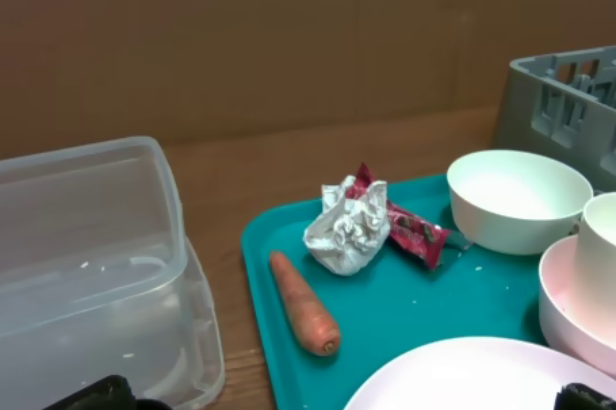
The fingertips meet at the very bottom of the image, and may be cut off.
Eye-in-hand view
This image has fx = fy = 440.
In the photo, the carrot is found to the left of the gripper.
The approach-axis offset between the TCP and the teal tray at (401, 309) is 0.205 meters.
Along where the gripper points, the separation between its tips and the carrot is 0.166 meters.
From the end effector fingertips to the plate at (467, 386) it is 0.192 meters.
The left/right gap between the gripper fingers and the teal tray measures 0.041 meters to the right.
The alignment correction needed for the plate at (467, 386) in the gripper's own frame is 0.073 meters to the right and 0.121 meters down.
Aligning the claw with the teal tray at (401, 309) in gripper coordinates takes 0.041 meters to the right and 0.116 meters down.
